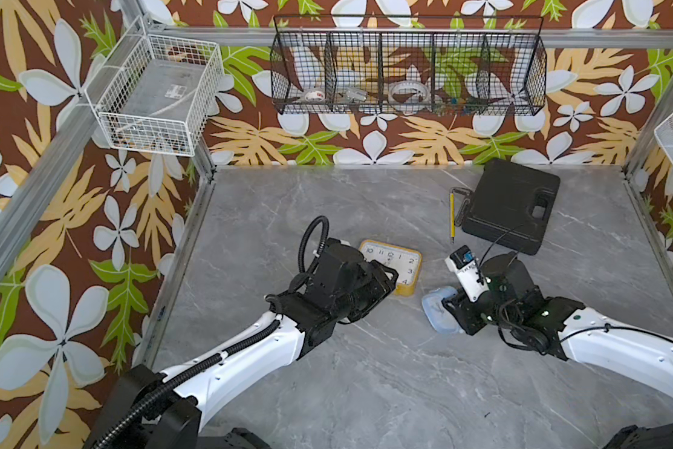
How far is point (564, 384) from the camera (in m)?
0.868
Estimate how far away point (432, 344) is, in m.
0.920
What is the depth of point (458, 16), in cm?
92.9
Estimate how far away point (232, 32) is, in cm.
95.1
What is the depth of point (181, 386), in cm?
45.1
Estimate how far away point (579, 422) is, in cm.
82.5
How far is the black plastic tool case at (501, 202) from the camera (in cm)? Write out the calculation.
Real span ≈ 24.9 cm
Edge pixels: (453, 189), (549, 216)
Span in pixels = √((549 − 453)² + (216 − 189)²) = 100 px
Focal length ≈ 440 px
Depth = focal length × real span / span in pixels = 440 × 24.9 / 100 = 109.6 cm
